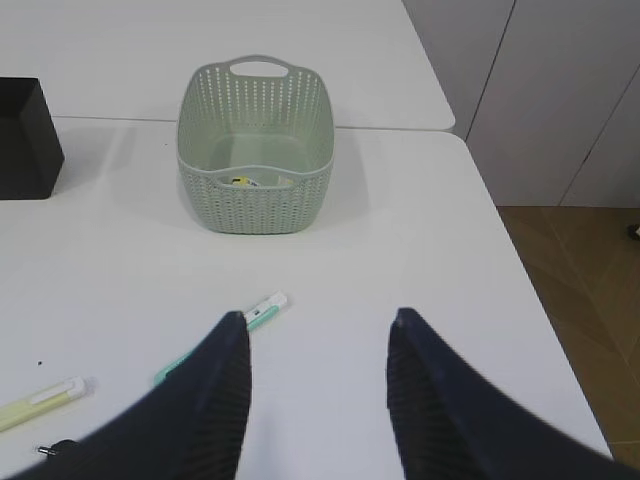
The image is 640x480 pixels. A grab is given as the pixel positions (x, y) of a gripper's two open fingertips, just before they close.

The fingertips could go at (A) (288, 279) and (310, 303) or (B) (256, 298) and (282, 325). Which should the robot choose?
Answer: B

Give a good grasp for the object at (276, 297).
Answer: [[257, 299], [283, 323]]

